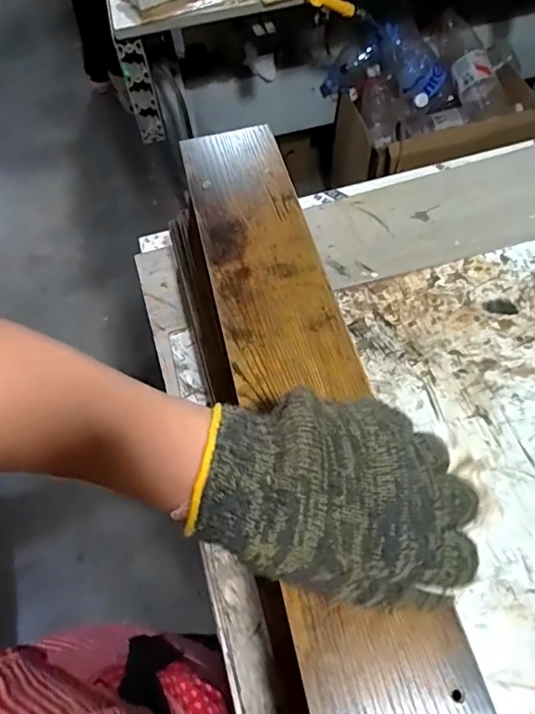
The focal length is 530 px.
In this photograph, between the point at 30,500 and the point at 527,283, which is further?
the point at 30,500

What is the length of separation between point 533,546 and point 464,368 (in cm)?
16.3

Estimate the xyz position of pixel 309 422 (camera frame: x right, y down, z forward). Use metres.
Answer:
(0.019, 0.030, 0.250)

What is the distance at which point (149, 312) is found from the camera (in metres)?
0.58

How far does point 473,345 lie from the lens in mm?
533

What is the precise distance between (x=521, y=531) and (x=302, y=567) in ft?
0.92

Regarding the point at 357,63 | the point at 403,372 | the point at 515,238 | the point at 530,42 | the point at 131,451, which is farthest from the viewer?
the point at 530,42

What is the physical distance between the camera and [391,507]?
0.780ft

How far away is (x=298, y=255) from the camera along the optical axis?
1.335ft

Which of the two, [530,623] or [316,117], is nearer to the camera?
[530,623]

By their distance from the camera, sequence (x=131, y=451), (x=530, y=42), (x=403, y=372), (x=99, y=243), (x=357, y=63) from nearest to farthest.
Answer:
(x=131, y=451) → (x=403, y=372) → (x=357, y=63) → (x=530, y=42) → (x=99, y=243)

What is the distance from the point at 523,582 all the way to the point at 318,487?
0.923 ft

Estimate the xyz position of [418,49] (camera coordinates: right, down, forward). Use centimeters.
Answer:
(37.4, -76.1, 129.7)

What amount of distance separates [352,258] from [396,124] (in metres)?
1.02

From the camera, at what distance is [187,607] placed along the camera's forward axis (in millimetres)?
1302

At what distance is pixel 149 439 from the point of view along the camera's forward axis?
0.25 m

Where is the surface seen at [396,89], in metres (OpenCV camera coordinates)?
(0.339, -0.705, 1.381)

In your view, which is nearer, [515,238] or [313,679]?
[313,679]

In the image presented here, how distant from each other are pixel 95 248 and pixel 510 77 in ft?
4.68

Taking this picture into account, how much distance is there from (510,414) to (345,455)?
311 mm

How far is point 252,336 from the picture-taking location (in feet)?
1.22

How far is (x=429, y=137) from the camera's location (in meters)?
1.33

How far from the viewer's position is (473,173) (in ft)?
2.17
